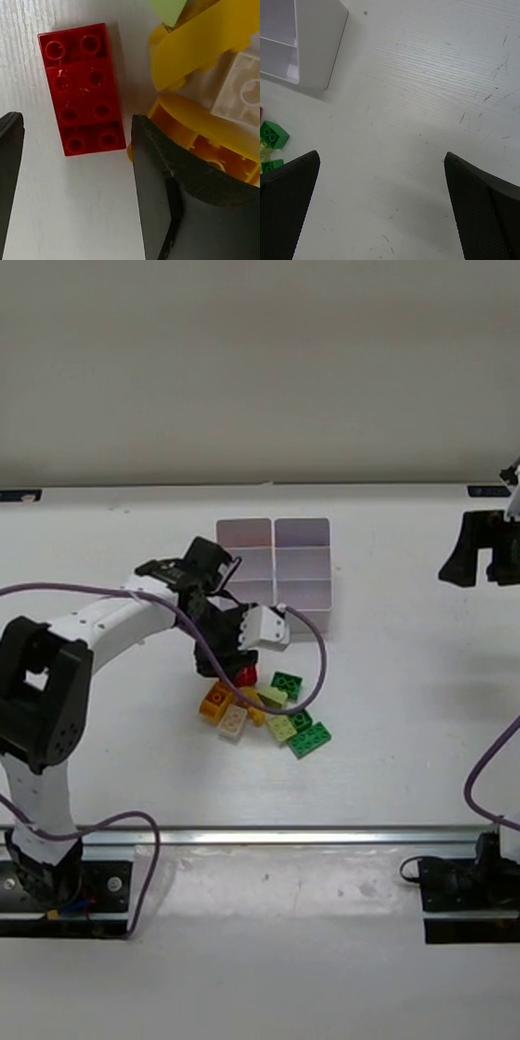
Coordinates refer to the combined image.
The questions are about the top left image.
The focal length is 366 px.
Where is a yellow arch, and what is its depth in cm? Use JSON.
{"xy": [216, 32], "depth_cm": 14.8}
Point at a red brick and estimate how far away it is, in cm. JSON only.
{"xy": [82, 87], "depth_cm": 17.1}
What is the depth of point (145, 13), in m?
0.179
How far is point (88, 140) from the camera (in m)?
0.180
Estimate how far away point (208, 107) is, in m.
0.171
